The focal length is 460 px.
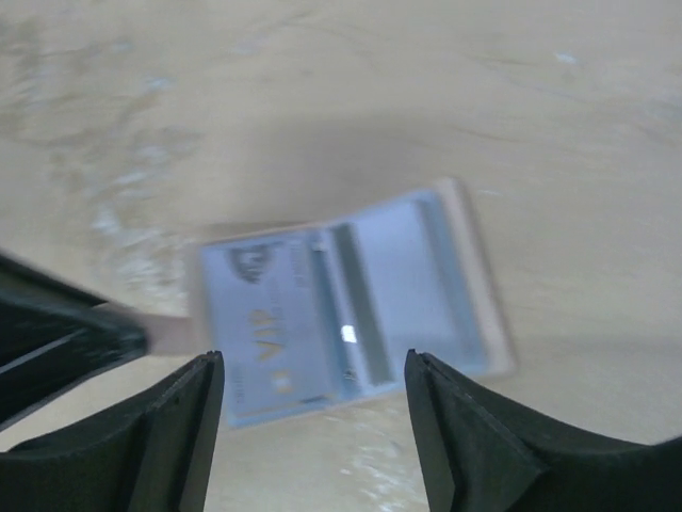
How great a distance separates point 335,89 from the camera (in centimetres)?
28.4

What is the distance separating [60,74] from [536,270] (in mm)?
362

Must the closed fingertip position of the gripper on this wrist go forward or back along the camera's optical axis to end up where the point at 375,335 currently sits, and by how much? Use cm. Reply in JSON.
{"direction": "forward", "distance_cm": 10.6}

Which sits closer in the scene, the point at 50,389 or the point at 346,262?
the point at 50,389

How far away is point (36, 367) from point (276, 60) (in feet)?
0.733

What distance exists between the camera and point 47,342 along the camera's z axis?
0.587 feet

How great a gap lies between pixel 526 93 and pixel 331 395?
0.642ft

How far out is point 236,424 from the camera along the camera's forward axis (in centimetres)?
23.2

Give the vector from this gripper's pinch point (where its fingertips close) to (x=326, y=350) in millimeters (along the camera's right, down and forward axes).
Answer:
(0, 21, 95)

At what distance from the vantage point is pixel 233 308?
24.3 centimetres

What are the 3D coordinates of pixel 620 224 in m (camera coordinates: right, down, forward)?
(0.138, -0.016, 0.234)

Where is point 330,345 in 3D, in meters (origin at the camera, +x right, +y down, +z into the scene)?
(-0.006, 0.047, 0.242)

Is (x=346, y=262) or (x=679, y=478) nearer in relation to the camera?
(x=679, y=478)

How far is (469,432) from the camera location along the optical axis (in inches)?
3.69

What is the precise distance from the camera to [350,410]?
25.1 centimetres

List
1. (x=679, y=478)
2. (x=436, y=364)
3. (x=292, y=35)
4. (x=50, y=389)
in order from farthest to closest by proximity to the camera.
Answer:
(x=292, y=35)
(x=50, y=389)
(x=436, y=364)
(x=679, y=478)

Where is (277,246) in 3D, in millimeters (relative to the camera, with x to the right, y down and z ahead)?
(-35, -5, 255)

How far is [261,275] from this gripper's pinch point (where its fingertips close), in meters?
0.109

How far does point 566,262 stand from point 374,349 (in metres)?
0.108

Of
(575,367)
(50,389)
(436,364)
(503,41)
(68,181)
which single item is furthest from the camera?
(68,181)

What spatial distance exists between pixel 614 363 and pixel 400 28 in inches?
8.58

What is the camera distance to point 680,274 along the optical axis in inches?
8.82

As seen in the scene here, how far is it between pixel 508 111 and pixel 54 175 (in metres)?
0.311

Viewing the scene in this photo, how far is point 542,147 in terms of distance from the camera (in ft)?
0.816

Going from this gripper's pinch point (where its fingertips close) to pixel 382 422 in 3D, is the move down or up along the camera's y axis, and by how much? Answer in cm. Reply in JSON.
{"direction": "down", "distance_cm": 6.1}

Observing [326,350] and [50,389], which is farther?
[326,350]

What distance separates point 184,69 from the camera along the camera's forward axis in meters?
0.315
